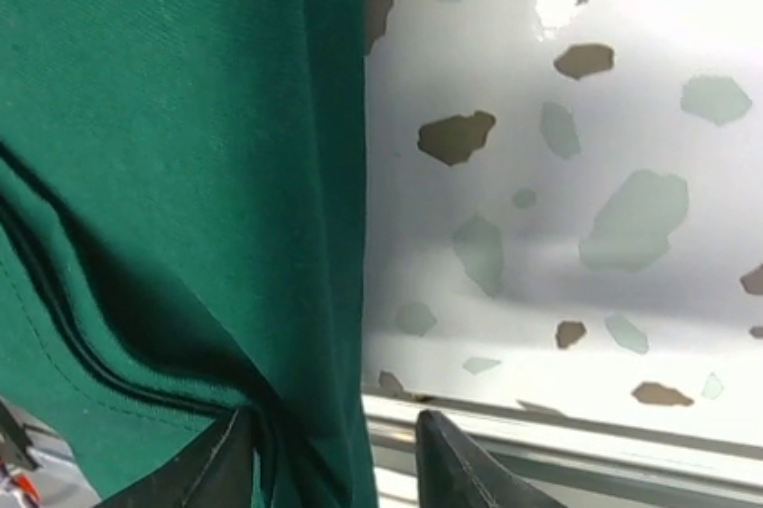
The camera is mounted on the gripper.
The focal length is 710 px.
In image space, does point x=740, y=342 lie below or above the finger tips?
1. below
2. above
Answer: 2
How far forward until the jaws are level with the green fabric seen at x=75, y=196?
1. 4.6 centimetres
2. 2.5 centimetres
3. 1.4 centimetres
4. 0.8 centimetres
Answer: 1
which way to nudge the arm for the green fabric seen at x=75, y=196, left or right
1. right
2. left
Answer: 2
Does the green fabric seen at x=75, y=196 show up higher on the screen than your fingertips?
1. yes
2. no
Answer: 1
